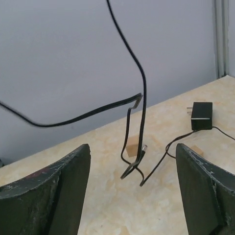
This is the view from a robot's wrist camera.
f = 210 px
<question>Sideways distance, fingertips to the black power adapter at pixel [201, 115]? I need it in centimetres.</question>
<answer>14.1 centimetres right.</answer>
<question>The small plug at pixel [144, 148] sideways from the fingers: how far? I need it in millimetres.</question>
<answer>15 millimetres right.</answer>
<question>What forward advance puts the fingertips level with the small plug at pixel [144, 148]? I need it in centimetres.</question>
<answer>Roughly 16.6 centimetres.</answer>
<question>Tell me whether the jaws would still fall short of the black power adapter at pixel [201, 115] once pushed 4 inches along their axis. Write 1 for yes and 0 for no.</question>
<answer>1</answer>
